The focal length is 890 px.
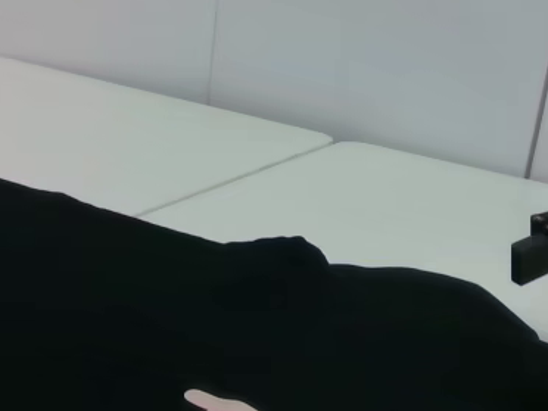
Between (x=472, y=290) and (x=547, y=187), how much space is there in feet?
1.060

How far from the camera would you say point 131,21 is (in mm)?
1006

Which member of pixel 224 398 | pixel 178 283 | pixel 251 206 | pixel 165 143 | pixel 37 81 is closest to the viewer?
pixel 224 398

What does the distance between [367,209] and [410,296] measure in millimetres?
188

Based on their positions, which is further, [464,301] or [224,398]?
[464,301]

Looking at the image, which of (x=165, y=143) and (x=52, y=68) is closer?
(x=165, y=143)

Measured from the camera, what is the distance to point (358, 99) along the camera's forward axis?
0.911 metres

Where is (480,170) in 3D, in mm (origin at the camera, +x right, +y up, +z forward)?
(196, 34, 855)

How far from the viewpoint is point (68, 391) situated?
0.398 metres

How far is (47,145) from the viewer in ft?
2.534

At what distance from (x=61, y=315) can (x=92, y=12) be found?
0.630 metres

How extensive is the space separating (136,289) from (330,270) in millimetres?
121

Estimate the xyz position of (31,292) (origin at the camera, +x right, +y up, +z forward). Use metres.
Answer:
(-0.133, -0.048, 0.494)

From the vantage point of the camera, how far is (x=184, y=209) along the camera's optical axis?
66.1cm

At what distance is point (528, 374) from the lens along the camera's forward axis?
45.0 centimetres

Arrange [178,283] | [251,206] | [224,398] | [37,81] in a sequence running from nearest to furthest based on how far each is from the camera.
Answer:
[224,398] → [178,283] → [251,206] → [37,81]

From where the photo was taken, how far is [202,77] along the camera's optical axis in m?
0.986

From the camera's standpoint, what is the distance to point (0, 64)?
1061mm

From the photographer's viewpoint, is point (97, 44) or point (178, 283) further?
point (97, 44)

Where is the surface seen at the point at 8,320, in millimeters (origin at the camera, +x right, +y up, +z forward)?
(-136, -59, 459)

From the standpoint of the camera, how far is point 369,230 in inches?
26.11

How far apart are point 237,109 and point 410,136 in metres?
0.198

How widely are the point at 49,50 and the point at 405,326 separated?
2.340ft
